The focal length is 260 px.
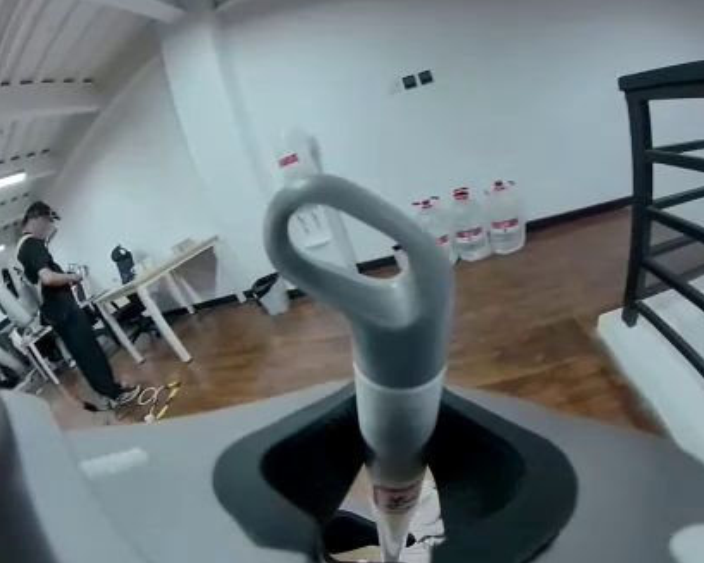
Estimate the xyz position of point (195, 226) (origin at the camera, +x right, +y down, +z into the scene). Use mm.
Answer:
(-1610, -524, 2506)

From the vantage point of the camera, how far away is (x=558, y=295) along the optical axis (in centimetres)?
112.4

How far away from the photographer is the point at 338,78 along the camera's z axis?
162.5cm

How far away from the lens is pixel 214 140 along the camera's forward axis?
1844 millimetres

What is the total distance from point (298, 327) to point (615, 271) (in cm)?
210.6

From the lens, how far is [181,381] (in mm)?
1823

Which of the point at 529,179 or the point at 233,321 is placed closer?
the point at 529,179

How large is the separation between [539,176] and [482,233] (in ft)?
2.261

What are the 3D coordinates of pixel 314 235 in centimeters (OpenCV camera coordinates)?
(-29.6, -35.3, 200.1)

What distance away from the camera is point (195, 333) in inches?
99.59

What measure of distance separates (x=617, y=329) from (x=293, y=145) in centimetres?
219.5

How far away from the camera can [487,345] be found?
109.8cm

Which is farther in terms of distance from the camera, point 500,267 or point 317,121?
point 317,121

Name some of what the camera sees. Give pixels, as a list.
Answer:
- grey loop-topped handle [374,284]

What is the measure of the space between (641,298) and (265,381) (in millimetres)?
1871

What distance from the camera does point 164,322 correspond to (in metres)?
1.910

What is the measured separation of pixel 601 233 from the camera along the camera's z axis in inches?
53.54
